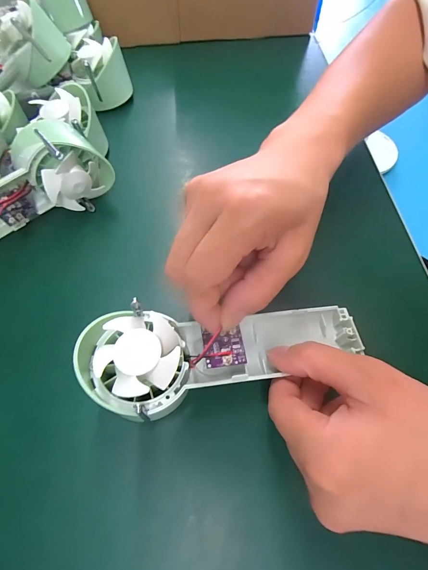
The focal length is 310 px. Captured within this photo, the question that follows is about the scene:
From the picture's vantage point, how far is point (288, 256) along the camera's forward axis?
0.174 metres

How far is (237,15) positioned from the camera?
431 mm

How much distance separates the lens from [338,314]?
0.214 metres

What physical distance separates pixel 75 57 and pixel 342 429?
42.2cm

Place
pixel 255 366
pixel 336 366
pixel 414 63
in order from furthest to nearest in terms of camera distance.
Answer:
pixel 414 63 → pixel 255 366 → pixel 336 366

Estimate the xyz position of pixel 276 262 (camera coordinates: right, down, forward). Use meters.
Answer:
(0.036, -0.013, 0.175)

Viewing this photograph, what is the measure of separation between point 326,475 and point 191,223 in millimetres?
132

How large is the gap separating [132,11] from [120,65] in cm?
12.5

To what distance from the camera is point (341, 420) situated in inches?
5.51

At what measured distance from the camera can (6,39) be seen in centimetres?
30.6

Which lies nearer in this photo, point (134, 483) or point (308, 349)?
point (308, 349)

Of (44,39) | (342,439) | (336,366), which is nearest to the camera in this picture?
(342,439)

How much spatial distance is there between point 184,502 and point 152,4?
0.562 meters

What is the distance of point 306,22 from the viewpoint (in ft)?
1.438

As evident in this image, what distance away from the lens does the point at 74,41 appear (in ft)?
1.176

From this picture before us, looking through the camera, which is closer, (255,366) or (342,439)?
(342,439)

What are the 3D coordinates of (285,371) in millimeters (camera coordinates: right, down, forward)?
(43, 52, 184)

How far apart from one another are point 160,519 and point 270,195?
0.789 ft

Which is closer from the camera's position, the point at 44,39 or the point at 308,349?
the point at 308,349

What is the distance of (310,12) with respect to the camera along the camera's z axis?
1.394 feet

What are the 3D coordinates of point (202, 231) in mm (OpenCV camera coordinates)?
(-6, -28, 159)

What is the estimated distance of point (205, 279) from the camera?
15.8 centimetres

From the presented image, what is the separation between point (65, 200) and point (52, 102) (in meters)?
0.101
